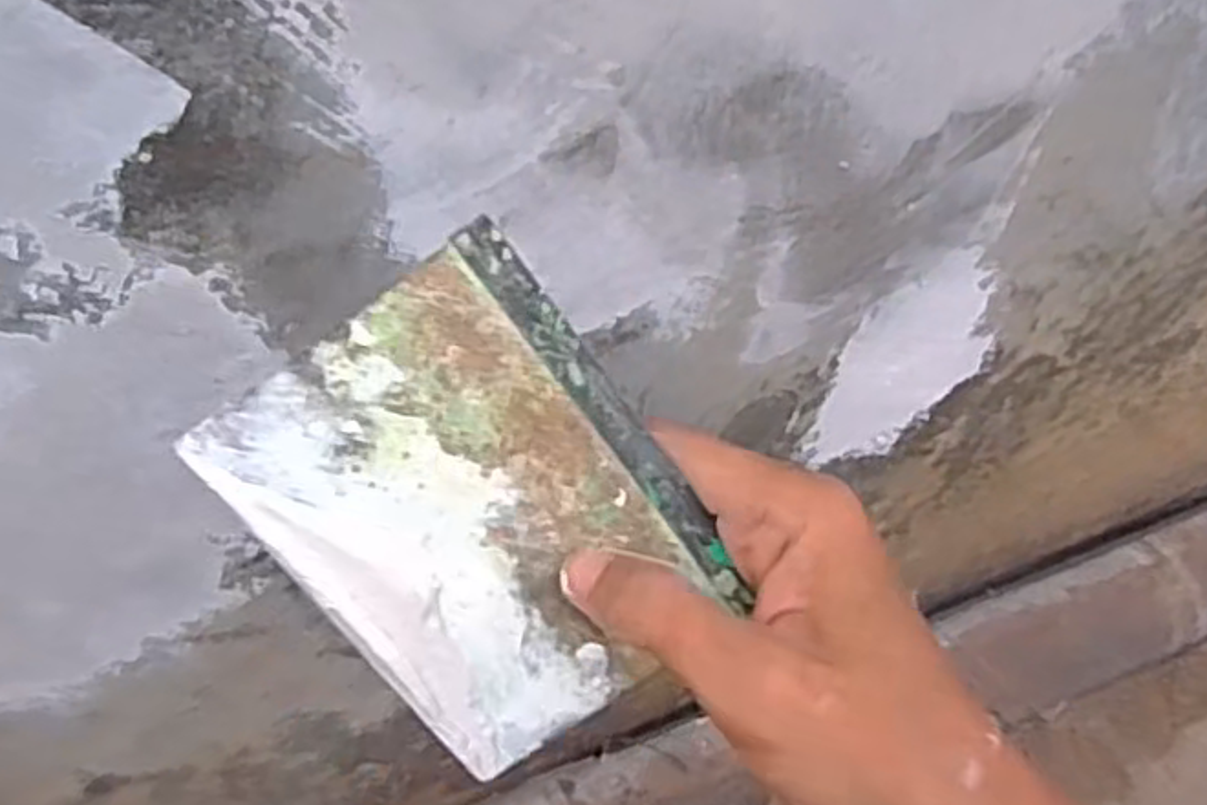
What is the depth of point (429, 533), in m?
0.271
